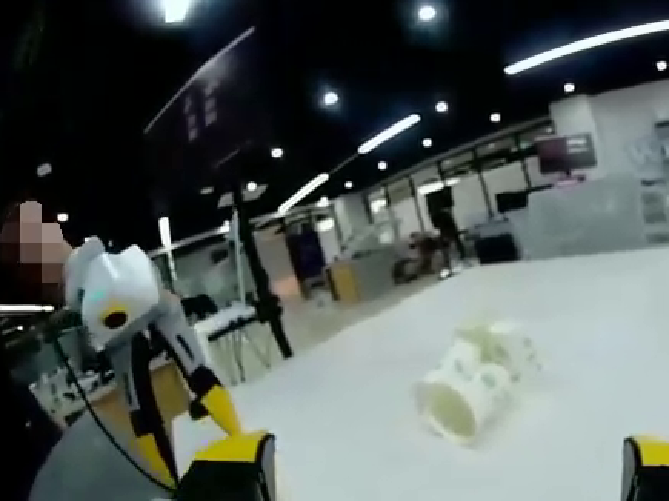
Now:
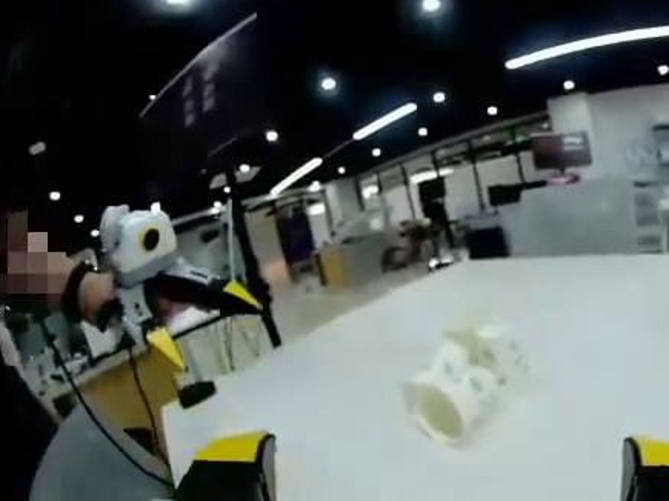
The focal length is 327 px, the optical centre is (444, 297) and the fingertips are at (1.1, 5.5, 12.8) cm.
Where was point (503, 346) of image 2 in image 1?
[516, 342]
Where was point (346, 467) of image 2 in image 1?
[355, 471]
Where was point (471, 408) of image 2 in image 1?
[484, 406]
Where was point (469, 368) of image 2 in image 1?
[481, 365]
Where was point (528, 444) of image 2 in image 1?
[543, 441]
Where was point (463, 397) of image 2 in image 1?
[476, 394]
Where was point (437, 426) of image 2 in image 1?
[449, 426]
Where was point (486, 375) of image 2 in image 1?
[499, 371]
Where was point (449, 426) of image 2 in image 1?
[462, 426]
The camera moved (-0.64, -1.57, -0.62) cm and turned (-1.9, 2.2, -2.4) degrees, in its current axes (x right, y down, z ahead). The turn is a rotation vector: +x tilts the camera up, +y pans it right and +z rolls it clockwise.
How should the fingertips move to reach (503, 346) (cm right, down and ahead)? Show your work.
Match in image 1: (516, 342)
Lens distortion: small
Without the rotation = (516, 342) rotated by (1.9, -2.2, 2.4) degrees = (501, 333)
Parallax in y = 333 - 346 = -13 px
Pixels from centre = 333 - 297 = 36 px
Depth = (focal length * move down - pixels from centre * move ahead) / parallax = (327 * (-1.57) - 36 * (-0.62)) / (-13) = (-513.39 - (-22.32)) / (-13) = -491.07 / (-13) = 37.8 cm
Right of the camera: about 6.9 cm
Down from the camera: about 5.8 cm
From the fingertips = (right, down, depth) - fingertips = (6.9, 5.8, 37.8) - (1.1, 5.5, 12.8) = (5.8, 0.3, 25.0) cm
Between the fingers? no
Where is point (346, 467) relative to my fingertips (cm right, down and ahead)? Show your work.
Match in image 1: (355, 471)
Lens distortion: too large to triangulate
Depth: about 31.2 cm
Right of the camera: about -10.8 cm
Down from the camera: about 18.8 cm
From the fingertips = (right, down, depth) - fingertips = (-10.8, 18.8, 31.2) - (1.1, 5.5, 12.8) = (-11.9, 13.3, 18.4) cm
Between the fingers? no
